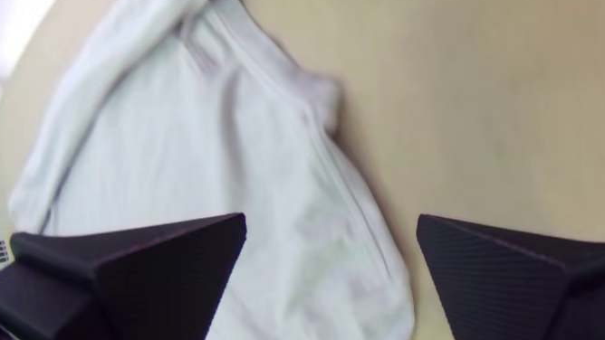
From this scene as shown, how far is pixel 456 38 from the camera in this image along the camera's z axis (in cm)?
17.1

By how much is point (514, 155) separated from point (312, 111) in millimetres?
140

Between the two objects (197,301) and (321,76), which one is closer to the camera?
(197,301)

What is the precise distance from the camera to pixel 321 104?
20.6cm

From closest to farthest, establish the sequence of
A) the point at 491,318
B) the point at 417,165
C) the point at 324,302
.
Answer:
1. the point at 491,318
2. the point at 417,165
3. the point at 324,302

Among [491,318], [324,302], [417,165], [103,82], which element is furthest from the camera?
[103,82]

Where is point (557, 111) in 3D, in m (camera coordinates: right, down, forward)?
(0.168, -0.035, 0.153)

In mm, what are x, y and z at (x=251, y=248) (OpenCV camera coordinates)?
(-40, 61, 234)

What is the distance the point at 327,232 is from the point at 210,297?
0.134 meters

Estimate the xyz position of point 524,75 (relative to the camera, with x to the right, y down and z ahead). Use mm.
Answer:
(144, -60, 158)

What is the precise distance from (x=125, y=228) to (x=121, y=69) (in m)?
0.158

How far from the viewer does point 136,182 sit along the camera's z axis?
0.884 feet

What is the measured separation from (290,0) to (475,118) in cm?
15.6

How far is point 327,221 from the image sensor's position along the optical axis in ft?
0.697

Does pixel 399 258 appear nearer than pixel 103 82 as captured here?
Yes

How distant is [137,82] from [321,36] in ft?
0.607

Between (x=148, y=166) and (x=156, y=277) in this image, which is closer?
(x=156, y=277)

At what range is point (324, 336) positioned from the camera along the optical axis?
0.726 ft

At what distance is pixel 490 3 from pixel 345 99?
4.89 inches

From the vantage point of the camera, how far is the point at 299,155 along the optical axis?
0.214 meters

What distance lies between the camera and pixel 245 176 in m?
0.230

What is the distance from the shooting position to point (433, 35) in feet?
0.579

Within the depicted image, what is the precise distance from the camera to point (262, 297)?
0.235 metres
